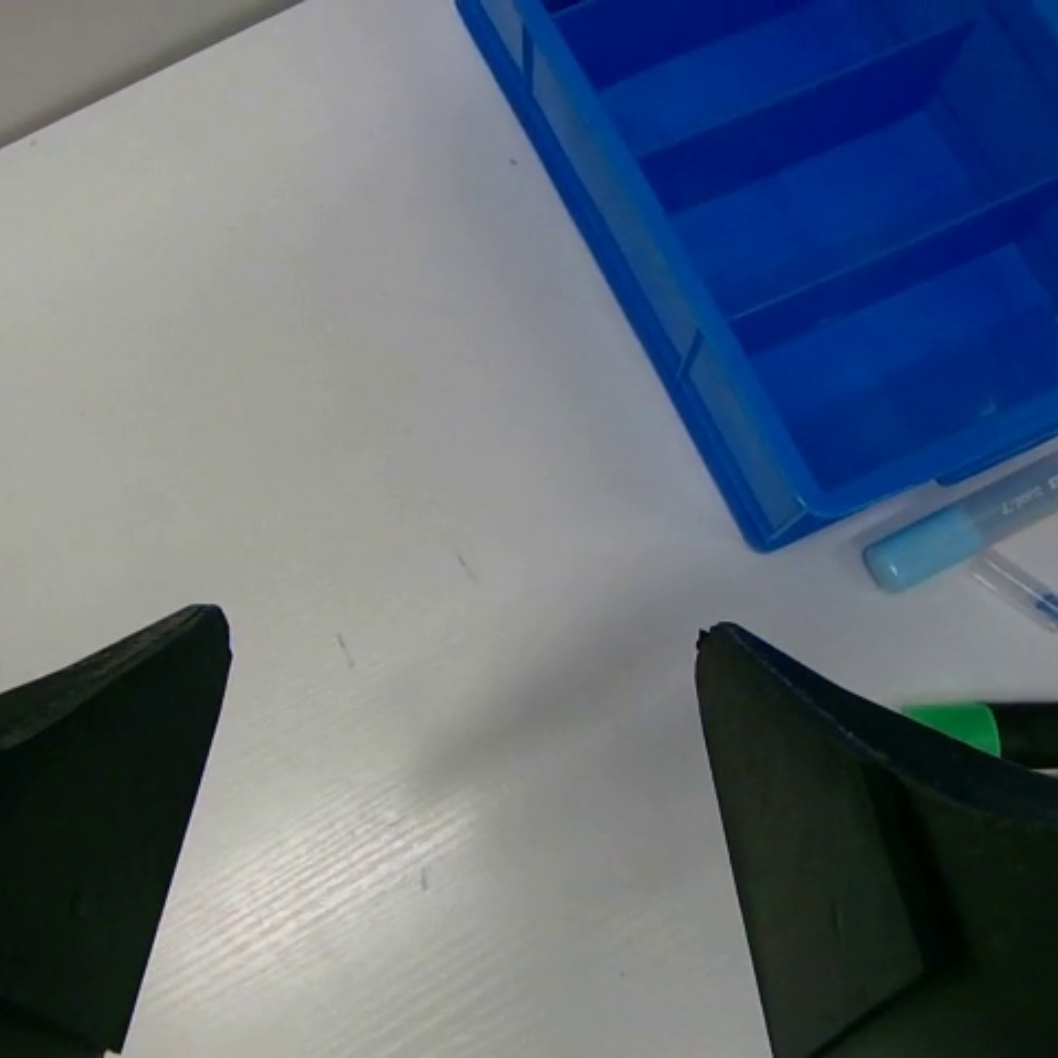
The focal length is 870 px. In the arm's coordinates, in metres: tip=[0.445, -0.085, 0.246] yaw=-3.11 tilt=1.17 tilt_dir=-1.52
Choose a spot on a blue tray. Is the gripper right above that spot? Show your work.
Blue tray: at (891, 274)
Where the gripper would land: (499, 726)
Error right in the picture ≈ 0.175 m
Error up in the picture ≈ 0.195 m
Picture right, in the arm's axes = (cos(yaw), sin(yaw)) = (cos(-3.11), sin(-3.11)) = (-1.000, -0.032)
Picture up, in the arm's axes = (-sin(yaw), cos(yaw)) = (0.032, -1.000)
Move = error right · picture right + error up · picture up = 0.175 · (-1.000, -0.032) + 0.195 · (0.032, -1.000) = (-0.169, -0.201) m
Goal = tip + move = (0.445, -0.085) + (-0.169, -0.201) = (0.276, -0.286) m
Length of the move = √((-0.169)² + (-0.201)²) = 0.263 m
Lined up (within 0.02 m)? 0.263 ≥ 0.02, so no
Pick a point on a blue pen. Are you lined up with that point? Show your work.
Blue pen: at (992, 571)
Where the gripper would land: (499, 726)
Error right in the picture ≈ 0.216 m
Error up in the picture ≈ 0.066 m
Picture right, in the arm's axes = (cos(yaw), sin(yaw)) = (cos(-3.11), sin(-3.11)) = (-1.000, -0.032)
Picture up, in the arm's axes = (-sin(yaw), cos(yaw)) = (0.032, -1.000)
Move = error right · picture right + error up · picture up = 0.216 · (-1.000, -0.032) + 0.066 · (0.032, -1.000) = (-0.214, -0.073) m
Goal = tip + move = (0.445, -0.085) + (-0.214, -0.073) = (0.231, -0.158) m
Length of the move = √((-0.214)² + (-0.073)²) = 0.226 m
Lined up (within 0.02 m)? 0.226 ≥ 0.02, so no
